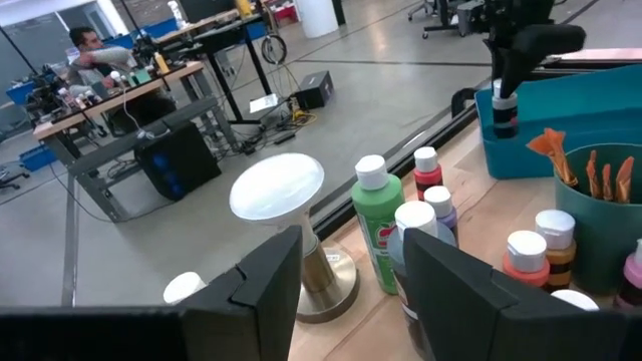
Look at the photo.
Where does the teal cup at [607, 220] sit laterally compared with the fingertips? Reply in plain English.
The left/right gap between the gripper fingers and the teal cup at [607, 220] measures 20.6 cm right.
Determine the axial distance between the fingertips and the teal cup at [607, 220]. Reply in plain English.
Counting only the direction the gripper points, the teal cup at [607, 220] is ahead of the jaw tips by 12.5 cm.
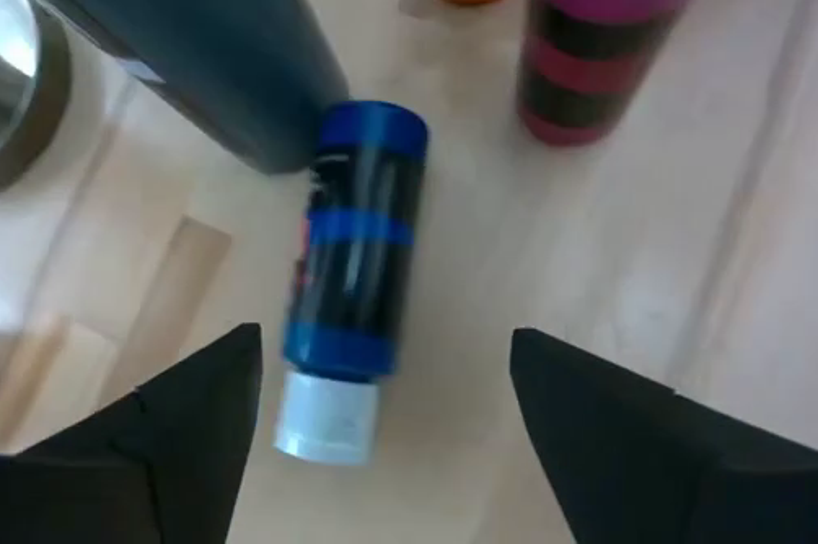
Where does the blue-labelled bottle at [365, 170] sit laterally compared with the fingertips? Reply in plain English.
The left/right gap between the gripper fingers and the blue-labelled bottle measures 0.3 cm left.
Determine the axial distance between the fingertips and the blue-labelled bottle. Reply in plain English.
Counting only the direction the gripper points, the blue-labelled bottle is ahead of the jaw tips by 4.4 cm.
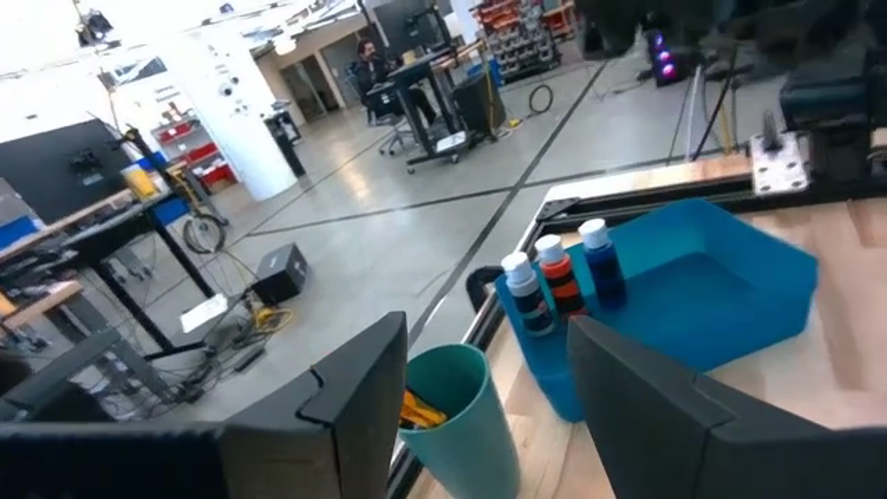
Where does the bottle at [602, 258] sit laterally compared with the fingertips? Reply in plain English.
The left/right gap between the gripper fingers and the bottle at [602, 258] measures 15.4 cm right.
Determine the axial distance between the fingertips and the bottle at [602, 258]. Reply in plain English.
Counting only the direction the gripper points, the bottle at [602, 258] is ahead of the jaw tips by 35.3 cm.
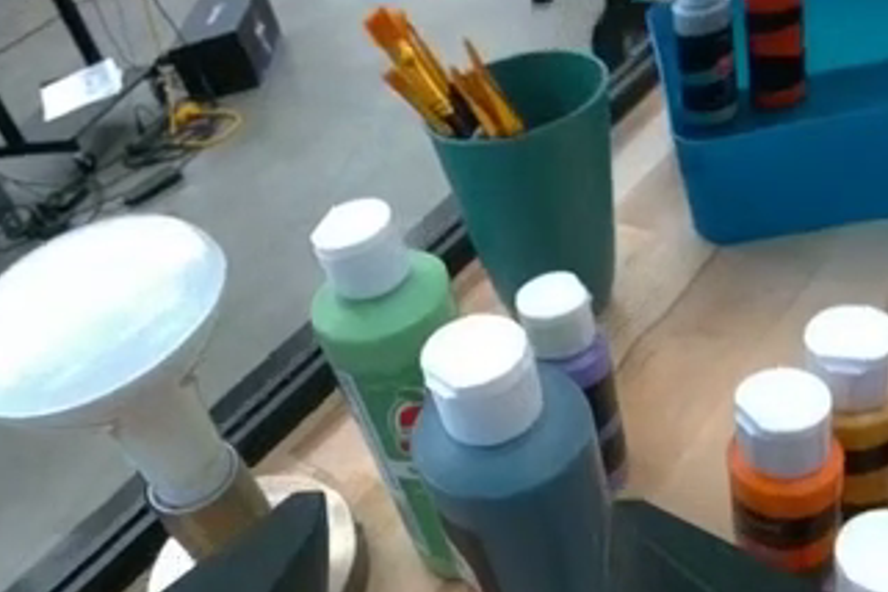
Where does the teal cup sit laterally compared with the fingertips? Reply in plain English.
The left/right gap between the gripper fingers and the teal cup measures 5.1 cm right.
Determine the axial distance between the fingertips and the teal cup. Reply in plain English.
Counting only the direction the gripper points, the teal cup is ahead of the jaw tips by 30.3 cm.
